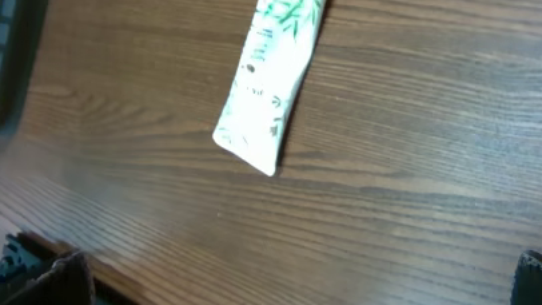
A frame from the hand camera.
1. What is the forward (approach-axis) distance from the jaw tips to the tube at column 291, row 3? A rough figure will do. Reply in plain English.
Looks like 28 centimetres.
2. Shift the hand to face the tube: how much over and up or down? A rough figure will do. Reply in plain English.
Shift it 1 centimetre to the left and 1 centimetre up.
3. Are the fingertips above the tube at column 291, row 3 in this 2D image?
No.
